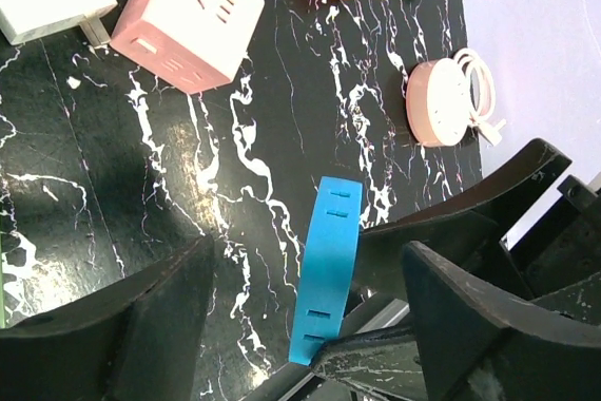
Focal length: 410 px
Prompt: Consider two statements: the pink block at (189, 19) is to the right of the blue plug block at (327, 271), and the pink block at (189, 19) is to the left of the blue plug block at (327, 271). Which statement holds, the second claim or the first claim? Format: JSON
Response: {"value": "the second claim"}

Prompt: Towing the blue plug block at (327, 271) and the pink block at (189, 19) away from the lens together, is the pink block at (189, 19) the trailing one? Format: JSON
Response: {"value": "no"}

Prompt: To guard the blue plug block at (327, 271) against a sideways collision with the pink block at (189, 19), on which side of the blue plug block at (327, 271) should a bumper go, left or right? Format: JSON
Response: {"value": "left"}

